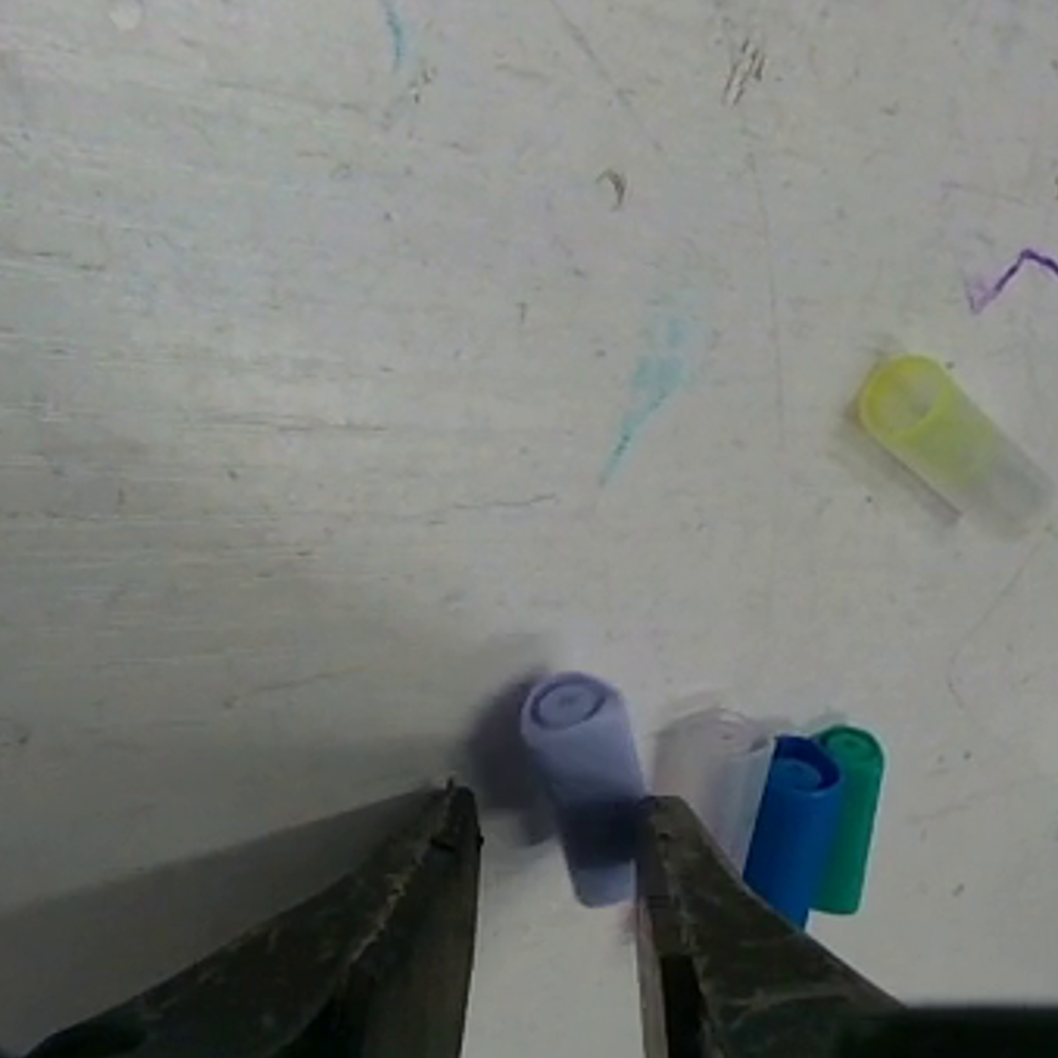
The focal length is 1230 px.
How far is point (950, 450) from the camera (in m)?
0.168
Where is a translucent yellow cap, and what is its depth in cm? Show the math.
Position in the image: (956, 444)
Endpoints: (915, 479), (981, 413)
Size in the image = sqrt((981 - 915)**2 + (479 - 413)**2) = 93 px
Actual size ~ 1.3 cm
Depth = focal length * actual size / size in the image = 1230 * 1.3 / 93 = 17.2 cm
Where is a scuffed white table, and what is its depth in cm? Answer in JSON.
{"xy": [88, 298], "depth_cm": 9.9}
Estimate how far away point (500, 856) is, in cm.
16.0
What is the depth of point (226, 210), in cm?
10.3
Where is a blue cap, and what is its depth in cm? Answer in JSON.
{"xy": [788, 828], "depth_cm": 17.9}
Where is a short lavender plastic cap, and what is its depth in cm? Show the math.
Position in the image: (575, 759)
Endpoints: (549, 798), (640, 775)
Size in the image = sqrt((640 - 549)**2 + (798 - 775)**2) = 94 px
Actual size ~ 1.2 cm
Depth = focal length * actual size / size in the image = 1230 * 1.2 / 94 = 15.7 cm
